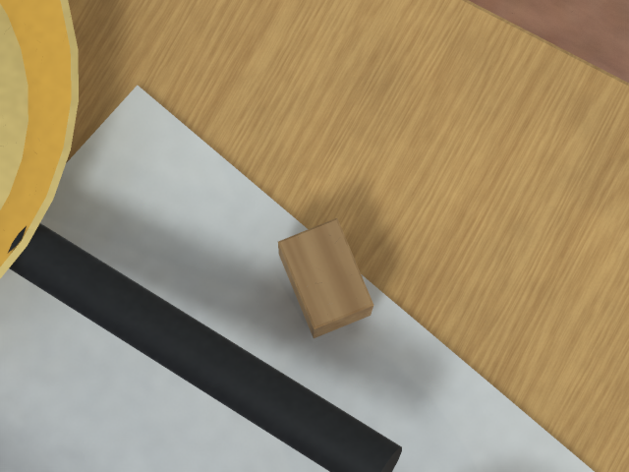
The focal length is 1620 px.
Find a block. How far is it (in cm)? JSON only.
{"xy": [325, 277], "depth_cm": 64.2}
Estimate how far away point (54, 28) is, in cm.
65.9
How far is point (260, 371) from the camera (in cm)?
60.9
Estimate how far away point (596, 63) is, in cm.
105.1
